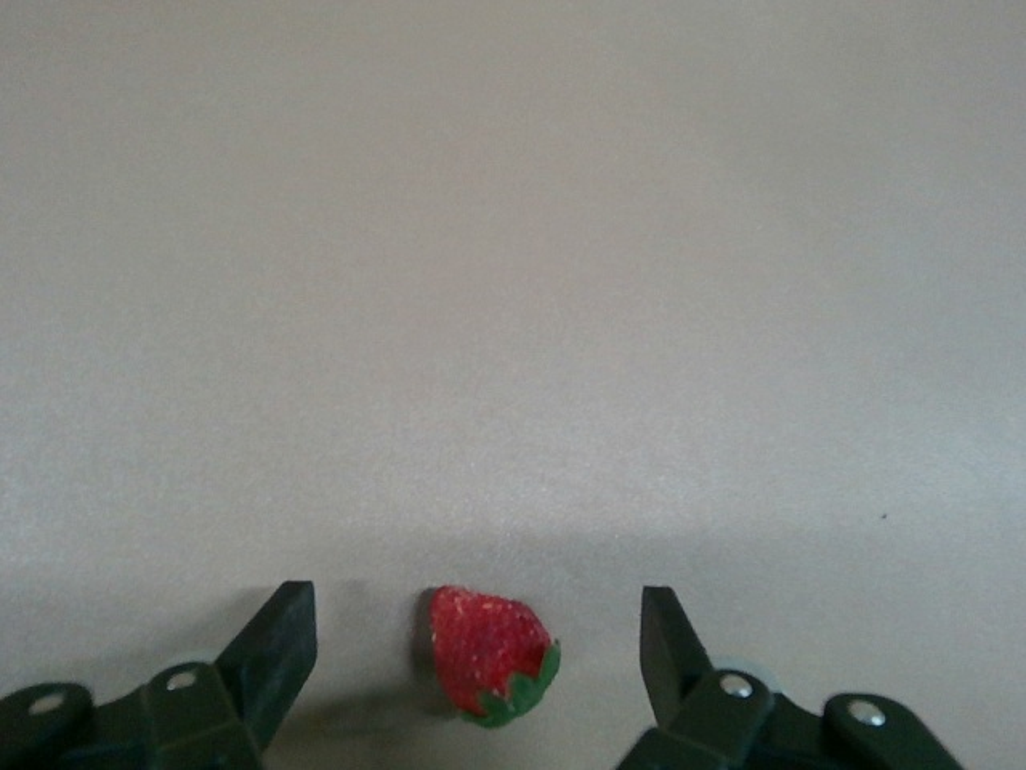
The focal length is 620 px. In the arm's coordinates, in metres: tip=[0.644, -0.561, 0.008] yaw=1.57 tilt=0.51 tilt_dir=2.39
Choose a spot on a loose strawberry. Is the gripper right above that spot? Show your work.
Loose strawberry: pixel (491, 655)
Going straight down, the gripper lands at: (479, 626)
Error right in the image ≈ -0.001 m
Error up in the image ≈ -0.005 m
Image right, in the arm's axes = (cos(yaw), sin(yaw)) = (cos(1.57), sin(1.57)) = (0.001, 1.000)
Image up, in the arm's axes = (-sin(yaw), cos(yaw)) = (-1.000, 0.001)
Move = error right · image right + error up · image up = -0.001 · (0.001, 1.000) + (-0.005) · (-1.000, 0.001) = (0.005, -0.001) m
Goal = tip + move = (0.644, -0.561) + (0.005, -0.001) = (0.649, -0.562) m
Distance to move = √(0.005² + (-0.001)²) = 0.005 m
Lined up (within 0.02 m)? 0.005 < 0.02, so yes
